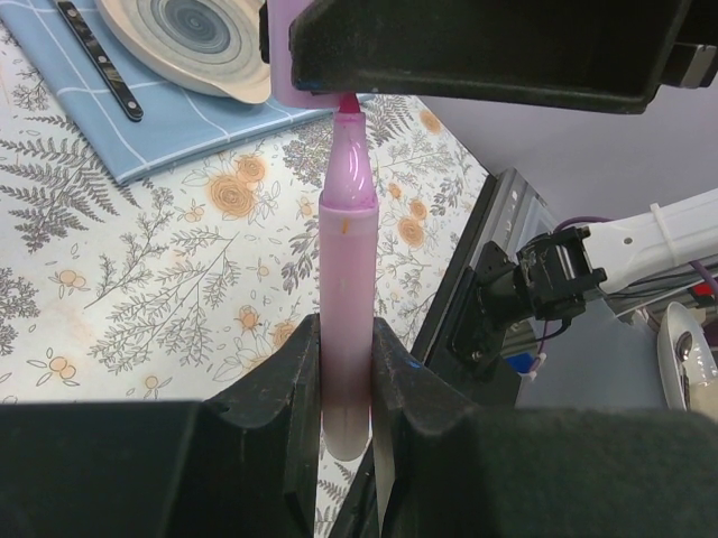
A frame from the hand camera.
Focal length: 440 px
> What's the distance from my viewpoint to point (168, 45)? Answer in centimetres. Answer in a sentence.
From where the picture was taken, point (168, 45) is about 41.3 cm away.
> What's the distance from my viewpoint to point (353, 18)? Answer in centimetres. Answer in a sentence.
From where the picture was taken, point (353, 18) is about 8.2 cm away.
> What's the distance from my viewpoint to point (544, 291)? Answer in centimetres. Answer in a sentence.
From where the picture was taken, point (544, 291) is about 44.7 cm away.
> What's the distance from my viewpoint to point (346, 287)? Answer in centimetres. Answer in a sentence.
From where the picture was taken, point (346, 287) is about 10.6 cm away.
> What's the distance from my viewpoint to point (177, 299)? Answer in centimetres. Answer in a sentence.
From where the picture was taken, point (177, 299) is about 34.0 cm away.
